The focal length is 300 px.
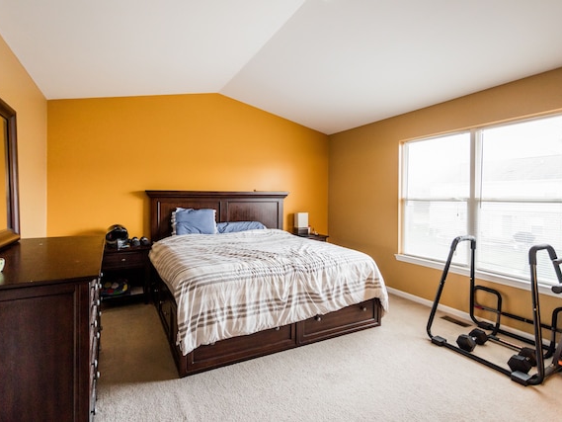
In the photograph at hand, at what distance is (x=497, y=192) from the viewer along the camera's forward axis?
317 centimetres

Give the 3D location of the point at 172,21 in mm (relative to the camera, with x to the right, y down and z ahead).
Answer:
(-864, -1505, 2333)

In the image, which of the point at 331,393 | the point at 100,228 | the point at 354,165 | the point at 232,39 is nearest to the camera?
the point at 331,393

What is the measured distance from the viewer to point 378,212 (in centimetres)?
440

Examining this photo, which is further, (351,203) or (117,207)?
(351,203)

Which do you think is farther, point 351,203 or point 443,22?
point 351,203

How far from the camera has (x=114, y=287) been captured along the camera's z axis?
353 centimetres

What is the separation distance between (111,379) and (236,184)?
3004 millimetres

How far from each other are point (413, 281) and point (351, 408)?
7.97 ft

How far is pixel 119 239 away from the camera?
3575 mm

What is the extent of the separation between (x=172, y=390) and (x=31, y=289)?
1303 mm

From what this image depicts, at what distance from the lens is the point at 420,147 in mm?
3971

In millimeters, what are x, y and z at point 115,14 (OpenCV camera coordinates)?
(-1205, -1426, 2118)

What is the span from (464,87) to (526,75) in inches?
19.4

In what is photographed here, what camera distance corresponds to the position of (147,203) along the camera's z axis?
13.2 feet

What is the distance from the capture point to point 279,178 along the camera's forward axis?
16.2 feet

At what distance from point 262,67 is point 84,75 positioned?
189 centimetres

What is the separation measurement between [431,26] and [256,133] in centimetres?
286

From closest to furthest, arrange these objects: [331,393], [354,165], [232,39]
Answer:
[331,393]
[232,39]
[354,165]

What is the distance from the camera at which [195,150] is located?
4305 mm

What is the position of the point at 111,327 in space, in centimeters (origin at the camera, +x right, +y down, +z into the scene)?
(-173, 119, 298)

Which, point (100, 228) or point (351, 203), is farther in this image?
point (351, 203)

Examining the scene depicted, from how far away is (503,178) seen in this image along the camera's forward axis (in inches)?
123
